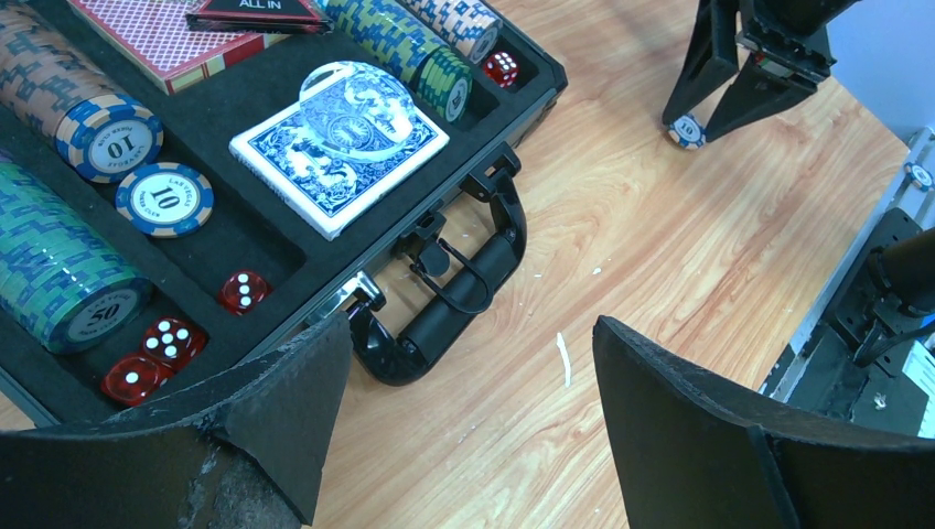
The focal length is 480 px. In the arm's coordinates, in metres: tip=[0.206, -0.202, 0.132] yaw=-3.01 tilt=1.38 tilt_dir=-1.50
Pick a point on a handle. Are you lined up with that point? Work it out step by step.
Handle: pixel (397, 358)
Where the gripper would land, going straight down: (407, 404)
Gap right in the picture ≈ -0.010 m
Gap up in the picture ≈ 0.017 m
Picture right, in the arm's axes = (cos(yaw), sin(yaw)) = (cos(-3.01), sin(-3.01)) = (-0.991, -0.131)
Picture up, in the arm's axes = (-sin(yaw), cos(yaw)) = (0.131, -0.991)
Move = gap right · picture right + gap up · picture up = -0.010 · (-0.991, -0.131) + 0.017 · (0.131, -0.991) = (0.012, -0.016) m
Goal = tip + move = (0.206, -0.202) + (0.012, -0.016) = (0.218, -0.218) m
Distance to move = √(0.012² + (-0.016)²) = 0.02000 m
Lined up (within 0.02 m)? 0.02000 ≥ 0.02, so no
